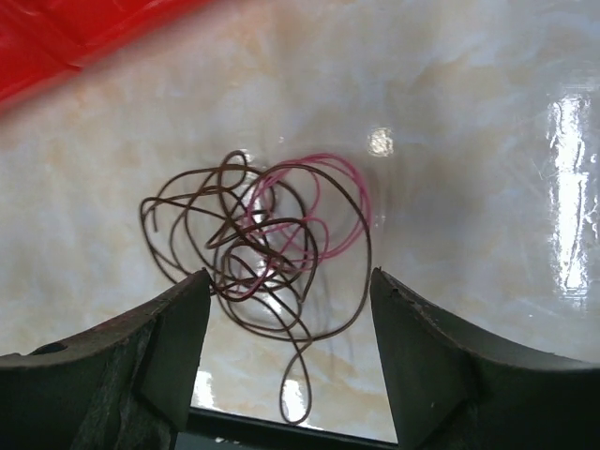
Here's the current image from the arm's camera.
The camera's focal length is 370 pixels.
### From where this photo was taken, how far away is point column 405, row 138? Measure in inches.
6.0 in

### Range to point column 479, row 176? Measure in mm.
145 mm

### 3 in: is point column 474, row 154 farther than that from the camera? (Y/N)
Y

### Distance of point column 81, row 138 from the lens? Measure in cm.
22.5 cm

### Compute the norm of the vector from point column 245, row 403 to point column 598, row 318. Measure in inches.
7.3 in

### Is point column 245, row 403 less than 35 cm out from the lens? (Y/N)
Y

